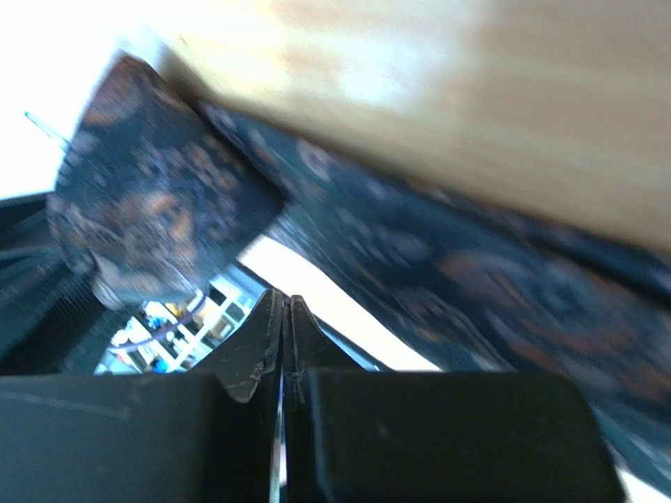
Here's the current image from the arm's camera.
Query: What depth would a depth sensor at the camera report for the patterned fabric at (161, 205) (millimeters)?
Result: 101 mm
Query: How wide does the hand have to open to take the patterned fabric at (161, 205) (millimeters)?
Result: 44 mm
